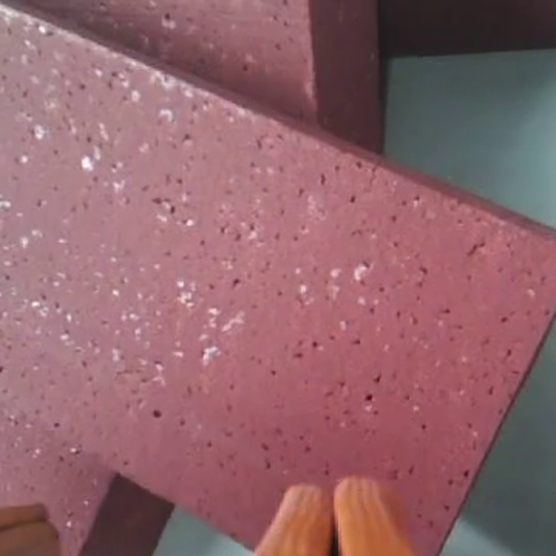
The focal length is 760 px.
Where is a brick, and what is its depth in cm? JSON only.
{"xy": [241, 309], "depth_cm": 21.4}
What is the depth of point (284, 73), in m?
0.232
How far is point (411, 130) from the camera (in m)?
0.313
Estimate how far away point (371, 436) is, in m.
0.206
